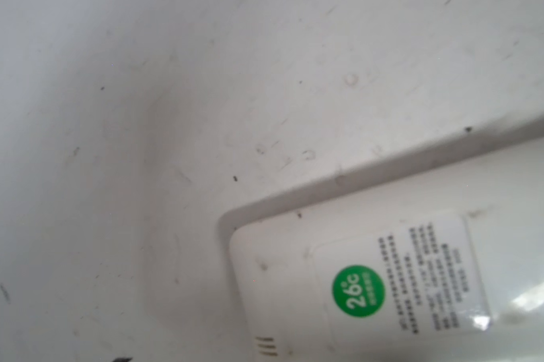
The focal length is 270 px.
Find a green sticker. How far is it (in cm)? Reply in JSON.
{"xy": [357, 283], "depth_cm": 7.9}
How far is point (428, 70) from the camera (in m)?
0.083
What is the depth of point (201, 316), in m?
0.113
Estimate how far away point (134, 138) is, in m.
0.114
